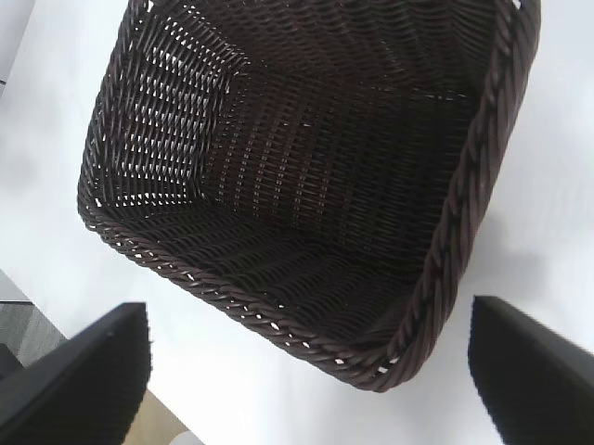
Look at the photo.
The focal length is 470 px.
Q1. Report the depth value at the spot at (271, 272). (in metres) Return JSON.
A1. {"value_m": 0.284}

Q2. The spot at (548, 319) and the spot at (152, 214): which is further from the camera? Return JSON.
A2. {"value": "spot at (152, 214)"}

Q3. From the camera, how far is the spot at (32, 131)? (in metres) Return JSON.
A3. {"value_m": 0.582}

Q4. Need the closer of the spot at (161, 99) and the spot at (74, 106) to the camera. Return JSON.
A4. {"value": "spot at (161, 99)"}

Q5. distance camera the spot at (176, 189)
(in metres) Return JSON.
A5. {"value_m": 0.400}

